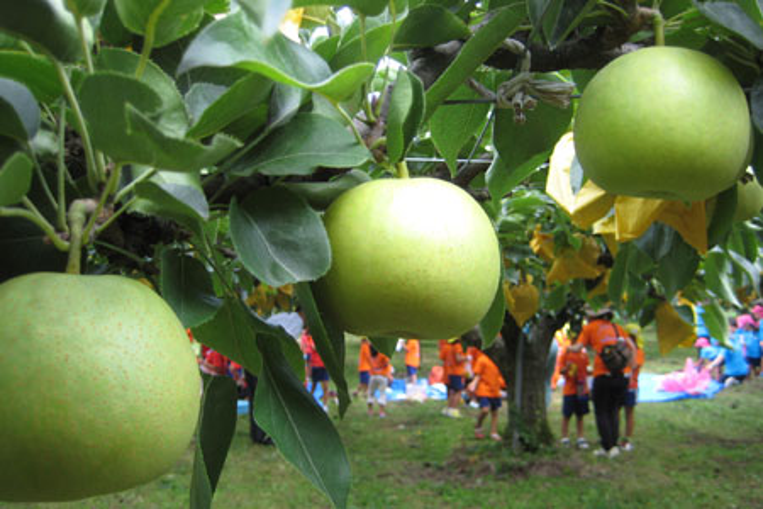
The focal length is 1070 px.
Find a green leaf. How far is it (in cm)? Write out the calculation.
Pixel: (270, 58)
Opposite edges: (194, 39), (363, 82)
Span in pixels = sqrt((363 - 194)^2 + (82 - 39)^2) = 174 px
True span: about 9.8 cm
Distance from the camera = focal length * true span / span in pixels = 1070 * 9.8 / 174 = 60.3 cm
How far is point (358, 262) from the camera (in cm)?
62.1
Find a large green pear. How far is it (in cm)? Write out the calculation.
Pixel: (409, 260)
Opposite edges: (333, 260), (499, 260)
Span in pixels = 499 - 333 = 166 px
True span: about 9.7 cm
Distance from the camera = focal length * true span / span in pixels = 1070 * 9.7 / 166 = 62.5 cm
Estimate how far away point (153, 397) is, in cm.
60.0
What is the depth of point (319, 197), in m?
0.635
